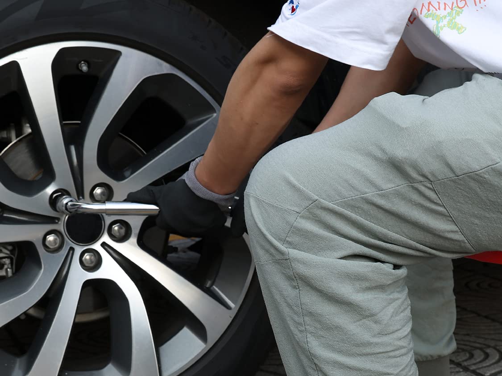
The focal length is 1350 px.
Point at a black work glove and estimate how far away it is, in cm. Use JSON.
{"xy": [181, 209], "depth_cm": 178.1}
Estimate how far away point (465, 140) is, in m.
1.531
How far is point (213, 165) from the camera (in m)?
1.730
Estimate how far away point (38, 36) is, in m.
1.922
